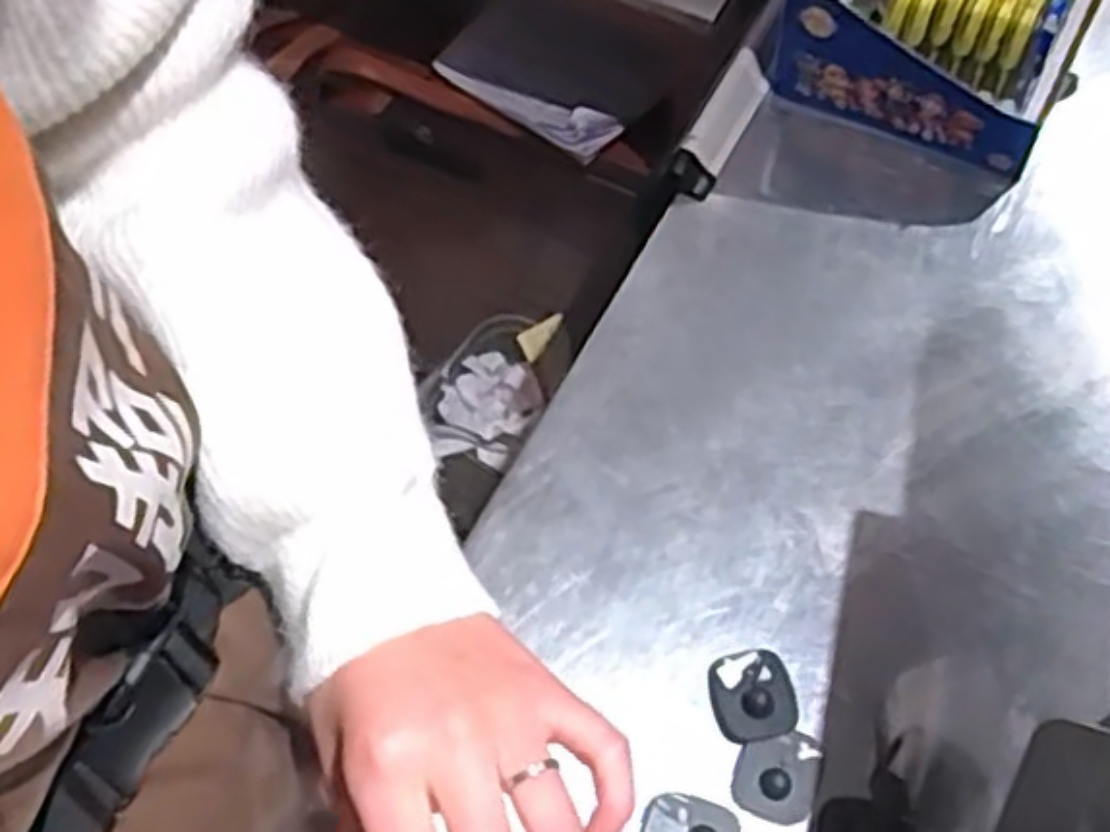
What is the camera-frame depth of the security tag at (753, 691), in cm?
58.6
